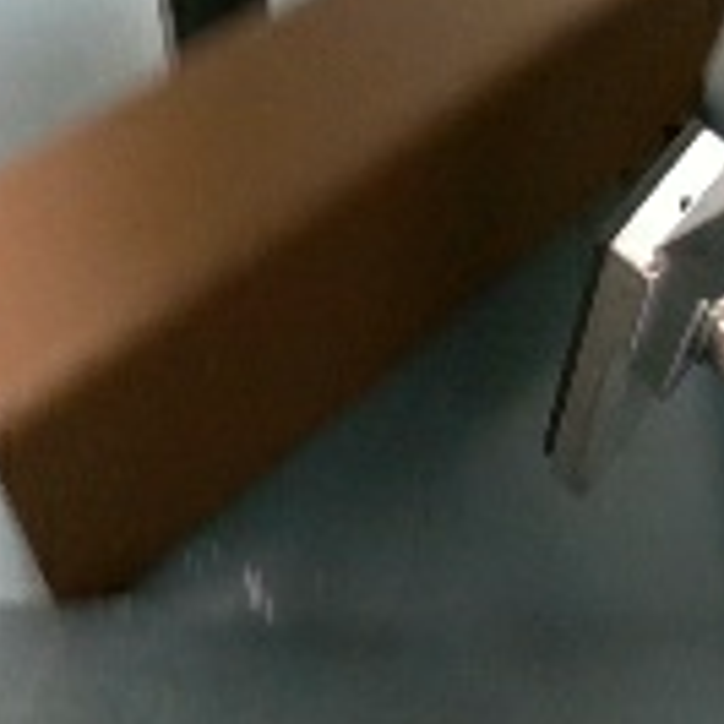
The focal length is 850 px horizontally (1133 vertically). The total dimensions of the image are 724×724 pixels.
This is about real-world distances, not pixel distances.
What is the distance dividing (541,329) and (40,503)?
9.6 centimetres

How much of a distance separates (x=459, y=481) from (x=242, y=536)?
1.51 inches

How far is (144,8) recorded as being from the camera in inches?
7.60

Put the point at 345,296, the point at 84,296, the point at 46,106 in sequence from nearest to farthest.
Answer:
1. the point at 84,296
2. the point at 345,296
3. the point at 46,106

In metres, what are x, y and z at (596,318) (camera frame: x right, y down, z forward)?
(0.031, -0.004, 0.113)

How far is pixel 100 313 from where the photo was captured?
0.334 feet

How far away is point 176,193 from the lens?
0.362 ft

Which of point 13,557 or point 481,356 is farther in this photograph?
point 481,356

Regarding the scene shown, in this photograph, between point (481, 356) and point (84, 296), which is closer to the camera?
point (84, 296)

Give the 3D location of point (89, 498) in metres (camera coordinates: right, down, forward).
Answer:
(-0.037, 0.014, 0.114)

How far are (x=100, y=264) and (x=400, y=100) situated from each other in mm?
45

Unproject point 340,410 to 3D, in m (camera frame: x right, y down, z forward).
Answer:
(-0.004, 0.007, 0.152)

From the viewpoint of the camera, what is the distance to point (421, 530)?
0.14m

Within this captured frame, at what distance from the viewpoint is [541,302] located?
16.6cm

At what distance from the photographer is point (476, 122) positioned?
127 millimetres

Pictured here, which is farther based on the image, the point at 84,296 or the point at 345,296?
the point at 345,296

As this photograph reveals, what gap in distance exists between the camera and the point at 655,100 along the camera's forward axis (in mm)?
168

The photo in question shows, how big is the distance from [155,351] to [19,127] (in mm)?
91

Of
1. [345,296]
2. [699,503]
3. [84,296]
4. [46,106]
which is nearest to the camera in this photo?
[84,296]

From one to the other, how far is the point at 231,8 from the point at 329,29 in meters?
0.04

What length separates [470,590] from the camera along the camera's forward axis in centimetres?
14.1

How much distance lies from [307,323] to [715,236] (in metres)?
0.06

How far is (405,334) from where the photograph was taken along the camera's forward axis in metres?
0.15
